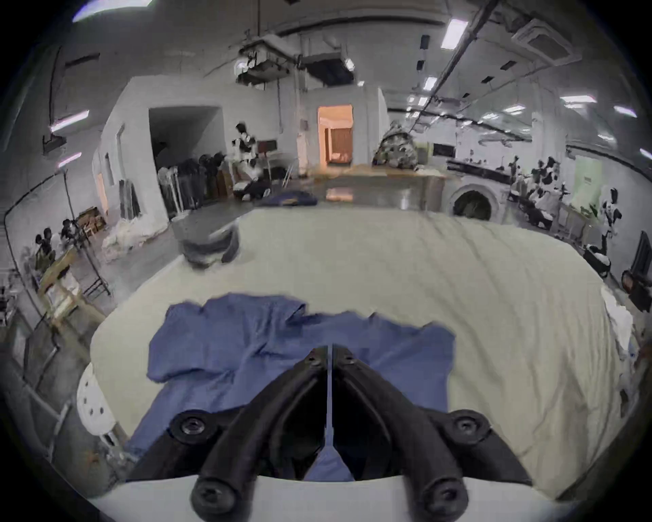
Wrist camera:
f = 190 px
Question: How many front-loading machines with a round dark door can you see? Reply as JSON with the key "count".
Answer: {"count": 1}

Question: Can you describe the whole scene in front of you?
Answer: I'm in a large, white-walled indoor workspace, facing a surface draped in a pale cloth with a rumpled blue fabric item lying on it. My dark gripper is at the bottom of the view, over the blue fabric. Farther back there are robots, a front-loading machine with a round door, and bright ceiling lights.

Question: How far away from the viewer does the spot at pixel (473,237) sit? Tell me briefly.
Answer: Close to 601 millimetres.

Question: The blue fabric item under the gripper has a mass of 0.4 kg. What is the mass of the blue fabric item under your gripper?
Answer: 0.4 kg

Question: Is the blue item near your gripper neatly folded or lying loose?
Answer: It is lying loose and rumpled.

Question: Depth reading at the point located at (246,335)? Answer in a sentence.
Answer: Its depth is about 277 millimetres.

